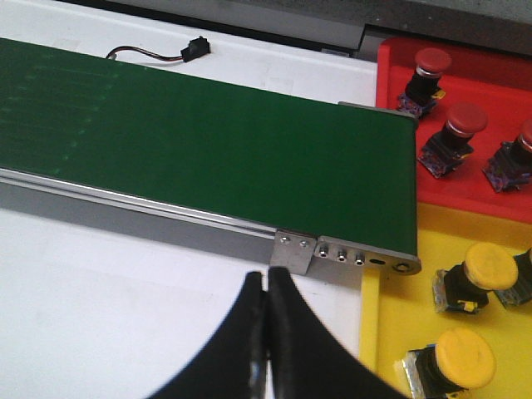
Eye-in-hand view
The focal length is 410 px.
With respect to the gripper tips, the lateral displacement of the yellow button at pixel (464,357) is 0.125 m right.
To line the gripper up with the yellow tray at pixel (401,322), it should move 0.115 m right and 0.156 m down.
From the lens, the yellow button at pixel (464,357) is about 0.261 m away.
The yellow tray lies ahead of the gripper tips, along the gripper axis, by 0.187 m.
